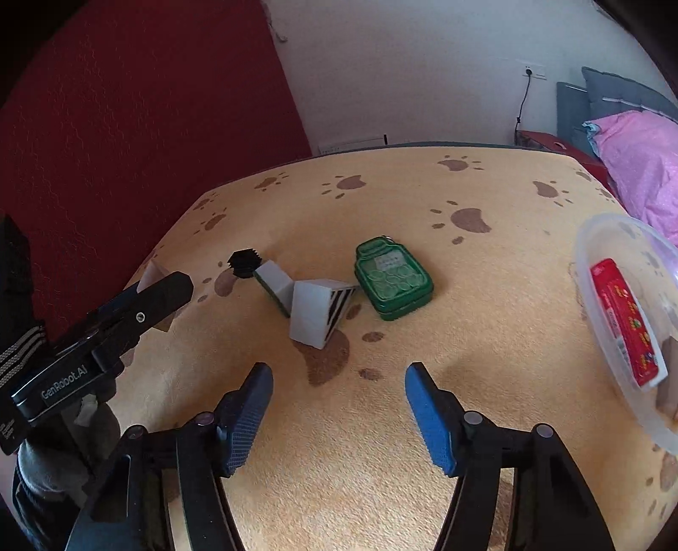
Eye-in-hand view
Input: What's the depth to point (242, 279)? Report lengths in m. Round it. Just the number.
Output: 0.25
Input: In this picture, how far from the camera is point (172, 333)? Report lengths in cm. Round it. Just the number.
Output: 23
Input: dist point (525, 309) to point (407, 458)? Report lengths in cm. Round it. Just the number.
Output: 13
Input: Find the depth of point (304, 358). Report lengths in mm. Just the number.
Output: 173
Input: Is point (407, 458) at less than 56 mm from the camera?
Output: no
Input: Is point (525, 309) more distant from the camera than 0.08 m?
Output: yes
